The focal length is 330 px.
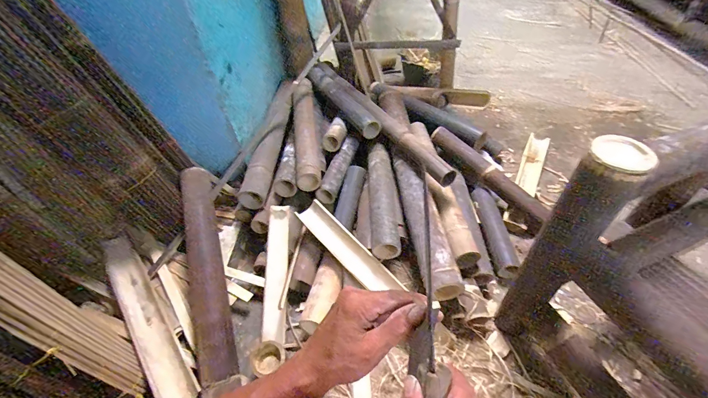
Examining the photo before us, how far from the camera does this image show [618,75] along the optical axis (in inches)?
59.58

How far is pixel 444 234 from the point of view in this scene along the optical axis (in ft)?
2.588

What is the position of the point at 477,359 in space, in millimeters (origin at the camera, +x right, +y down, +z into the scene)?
(270, 352, 723)

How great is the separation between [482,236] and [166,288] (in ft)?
2.689

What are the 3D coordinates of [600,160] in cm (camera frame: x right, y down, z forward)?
(30.5, -4.8, 41.0)

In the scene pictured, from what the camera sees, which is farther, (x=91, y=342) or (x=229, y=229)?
(x=229, y=229)

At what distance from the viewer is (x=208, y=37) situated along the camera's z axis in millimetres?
738

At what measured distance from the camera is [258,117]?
1099mm

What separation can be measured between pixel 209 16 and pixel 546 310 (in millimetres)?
937

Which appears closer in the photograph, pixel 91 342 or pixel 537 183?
pixel 91 342

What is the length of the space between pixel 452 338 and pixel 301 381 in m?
0.527

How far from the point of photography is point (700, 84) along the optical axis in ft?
4.387

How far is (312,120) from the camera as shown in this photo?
1.078m

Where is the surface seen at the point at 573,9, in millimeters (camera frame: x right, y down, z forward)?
(1362, -1177, 2053)

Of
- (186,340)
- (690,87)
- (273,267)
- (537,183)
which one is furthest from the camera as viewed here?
(690,87)

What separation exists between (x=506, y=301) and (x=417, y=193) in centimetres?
32.7

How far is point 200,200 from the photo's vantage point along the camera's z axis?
0.838m

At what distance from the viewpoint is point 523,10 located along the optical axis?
2.205 meters

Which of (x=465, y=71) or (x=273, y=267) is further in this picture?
(x=465, y=71)

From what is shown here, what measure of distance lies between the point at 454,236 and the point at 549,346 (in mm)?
283

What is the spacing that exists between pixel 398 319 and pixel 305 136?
786 millimetres

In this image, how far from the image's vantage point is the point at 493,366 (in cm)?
70.8

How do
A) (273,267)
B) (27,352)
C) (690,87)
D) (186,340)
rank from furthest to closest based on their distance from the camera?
(690,87) > (273,267) > (186,340) > (27,352)
